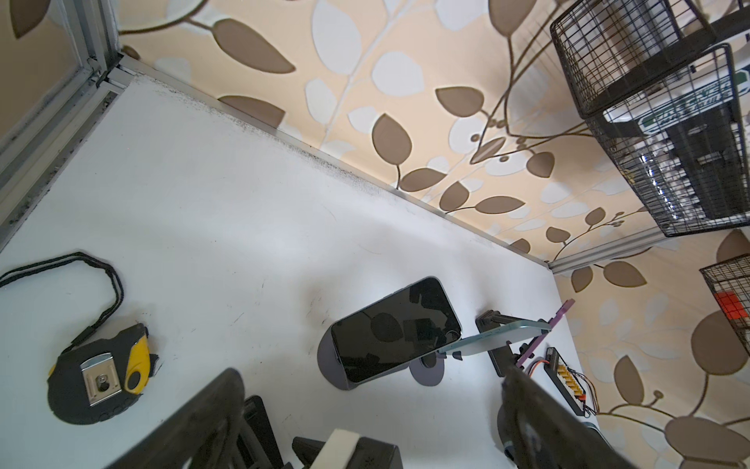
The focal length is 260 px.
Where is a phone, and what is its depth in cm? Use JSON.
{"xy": [407, 324], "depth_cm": 29.7}
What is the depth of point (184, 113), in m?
0.380
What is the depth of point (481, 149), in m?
0.510
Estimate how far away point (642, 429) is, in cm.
65.9
